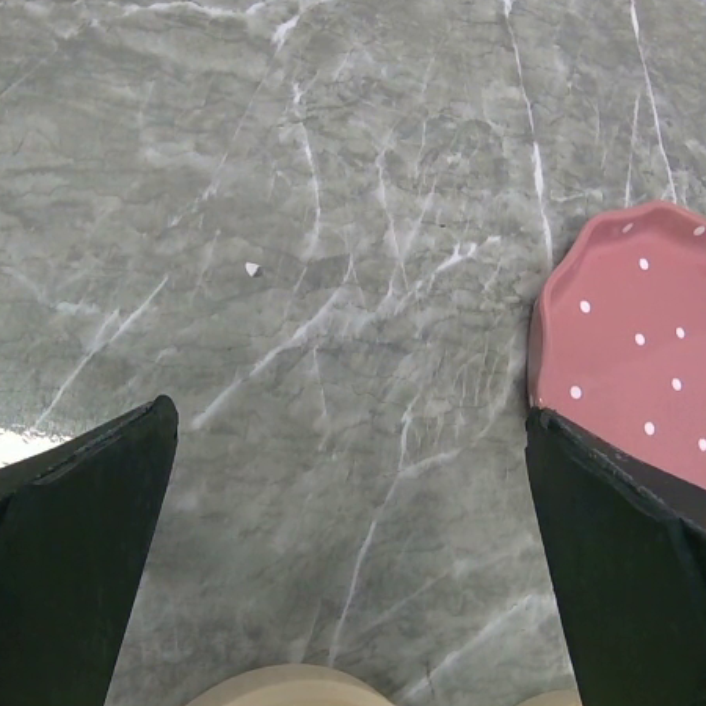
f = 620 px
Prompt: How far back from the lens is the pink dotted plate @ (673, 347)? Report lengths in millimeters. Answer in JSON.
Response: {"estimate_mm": 313}

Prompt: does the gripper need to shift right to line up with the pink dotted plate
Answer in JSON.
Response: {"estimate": true}

